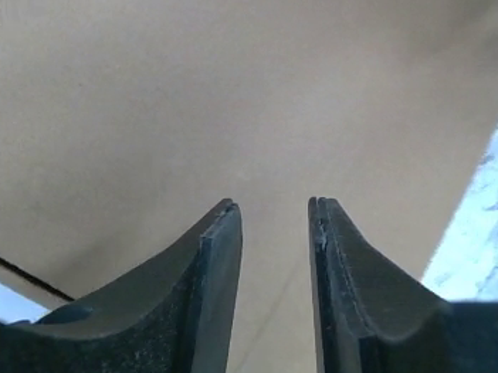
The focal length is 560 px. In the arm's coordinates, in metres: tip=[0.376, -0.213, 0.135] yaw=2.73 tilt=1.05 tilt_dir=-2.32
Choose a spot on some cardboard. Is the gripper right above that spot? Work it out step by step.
Cardboard: at (134, 9)
Where the gripper would land: (205, 204)
Gap right in the picture ≈ -0.027 m
Gap up in the picture ≈ 0.066 m
Picture right, in the arm's axes = (cos(yaw), sin(yaw)) = (cos(2.73), sin(2.73)) = (-0.916, 0.400)
Picture up, in the arm's axes = (-sin(yaw), cos(yaw)) = (-0.400, -0.916)
Move = gap right × picture right + gap up × picture up = -0.027 × (-0.916, 0.400) + 0.066 × (-0.400, -0.916) = (-0.002, -0.071) m
Goal = tip + move = (0.376, -0.213) + (-0.002, -0.071) = (0.374, -0.284) m
Length of the move = √((-0.002)² + (-0.071)²) = 0.071 m
Lined up (within 0.02 m)? 0.071 ≥ 0.02, so no
